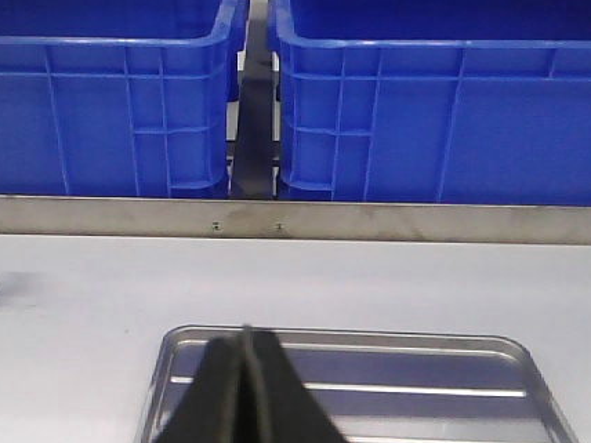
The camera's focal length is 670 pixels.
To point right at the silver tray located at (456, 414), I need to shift 0.12m to the right and 0.18m down.
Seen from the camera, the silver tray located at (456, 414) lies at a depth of 0.38m.
